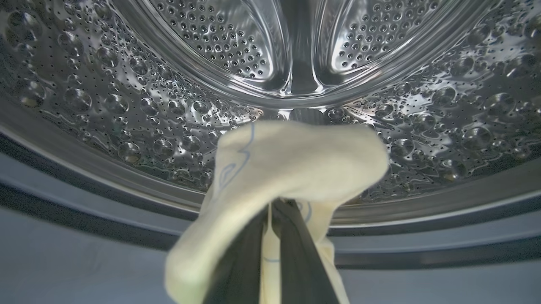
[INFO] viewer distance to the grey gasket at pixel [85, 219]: 12.0 cm
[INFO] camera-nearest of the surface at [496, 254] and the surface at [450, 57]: the surface at [496, 254]
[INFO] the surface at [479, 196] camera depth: 13.0 cm
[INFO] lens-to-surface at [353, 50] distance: 33.9 cm
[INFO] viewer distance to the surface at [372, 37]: 32.3 cm
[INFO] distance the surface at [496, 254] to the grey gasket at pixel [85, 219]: 23.9 cm
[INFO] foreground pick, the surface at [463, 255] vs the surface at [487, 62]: the surface at [463, 255]
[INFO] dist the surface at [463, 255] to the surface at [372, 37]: 31.7 cm
